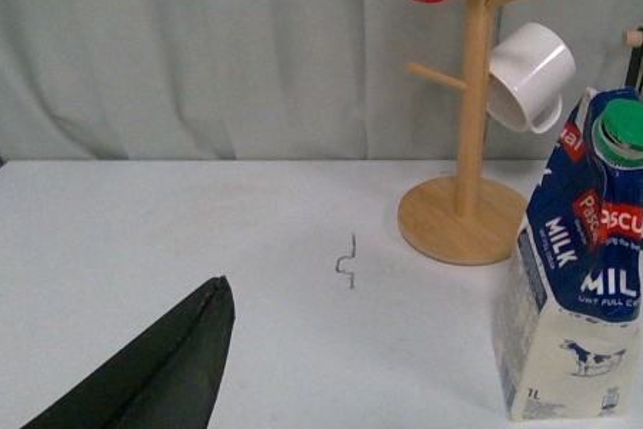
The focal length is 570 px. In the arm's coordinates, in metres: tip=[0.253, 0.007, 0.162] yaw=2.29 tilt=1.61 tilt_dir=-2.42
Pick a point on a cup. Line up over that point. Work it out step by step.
Cup: pixel (532, 65)
Spot straight below the gripper: below the image
Offset right in the image ≈ 0.099 m
Offset up in the image ≈ 0.369 m
Image right, in the arm's axes = (cos(yaw), sin(yaw)) = (cos(2.29), sin(2.29)) = (-0.659, 0.752)
Image up, in the arm's axes = (-sin(yaw), cos(yaw)) = (-0.752, -0.659)
Move = offset right × image right + offset up × image up = 0.099 × (-0.659, 0.752) + 0.369 × (-0.752, -0.659) = (-0.343, -0.169) m
Target = tip + move = (0.253, 0.007) + (-0.343, -0.169) = (-0.090, -0.162) m
Length of the move = √((-0.343)² + (-0.169)²) = 0.382 m
Lined up before the move (within 0.02 m)? 0.382 ≥ 0.02, so no
